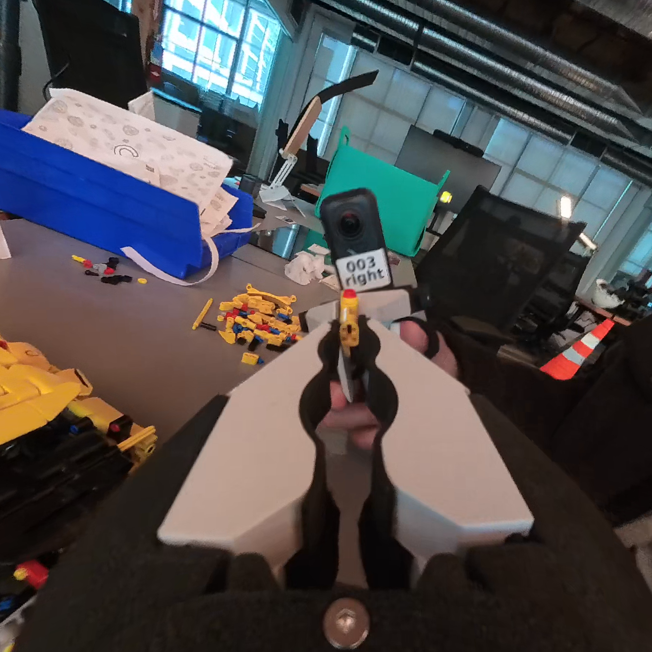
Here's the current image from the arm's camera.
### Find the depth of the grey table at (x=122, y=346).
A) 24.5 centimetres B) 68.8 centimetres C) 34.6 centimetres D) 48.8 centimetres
C)

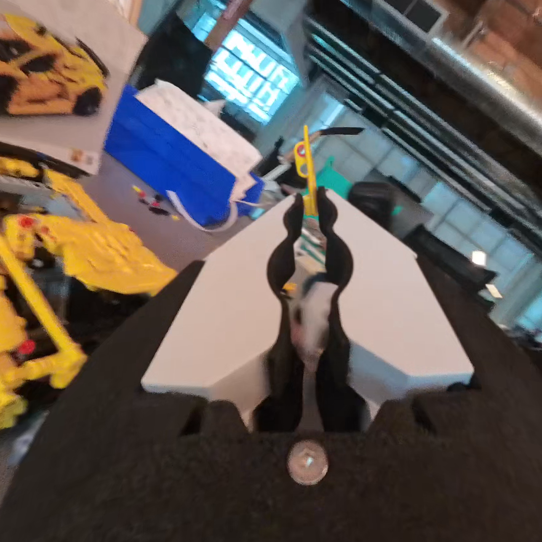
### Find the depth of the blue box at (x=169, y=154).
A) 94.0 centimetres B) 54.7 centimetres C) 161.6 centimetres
B)

